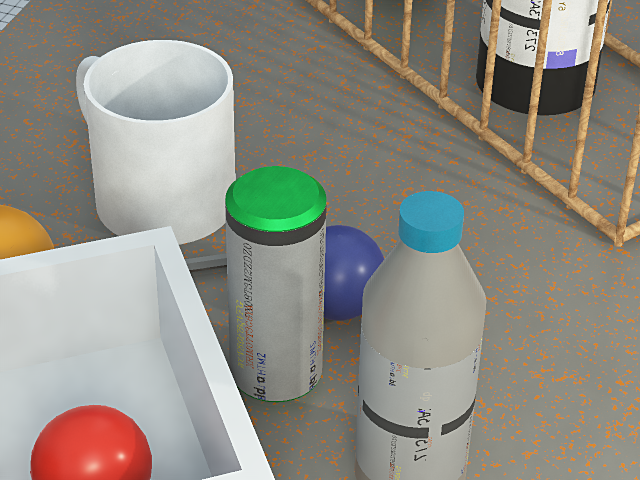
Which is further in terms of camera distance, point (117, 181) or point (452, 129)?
point (452, 129)

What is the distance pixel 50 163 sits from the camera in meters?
1.019

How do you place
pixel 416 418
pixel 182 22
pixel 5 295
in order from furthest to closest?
1. pixel 182 22
2. pixel 5 295
3. pixel 416 418

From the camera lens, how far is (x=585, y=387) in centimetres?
86.6

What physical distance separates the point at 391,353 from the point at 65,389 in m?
0.223

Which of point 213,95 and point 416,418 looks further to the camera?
point 213,95

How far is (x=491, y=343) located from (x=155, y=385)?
7.88 inches

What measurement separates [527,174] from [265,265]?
0.975 ft

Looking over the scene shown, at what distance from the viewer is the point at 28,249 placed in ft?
2.827

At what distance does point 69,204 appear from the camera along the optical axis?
986 millimetres

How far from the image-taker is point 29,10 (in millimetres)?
1168

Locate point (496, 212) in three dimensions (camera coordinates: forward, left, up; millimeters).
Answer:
(987, -116, 18)

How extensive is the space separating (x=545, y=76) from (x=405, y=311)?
1.279 ft

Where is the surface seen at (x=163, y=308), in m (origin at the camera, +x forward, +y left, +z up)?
(0.853, 0.089, -0.039)

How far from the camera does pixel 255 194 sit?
0.782 metres

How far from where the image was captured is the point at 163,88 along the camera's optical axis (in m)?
0.984

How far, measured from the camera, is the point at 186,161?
3.009 feet
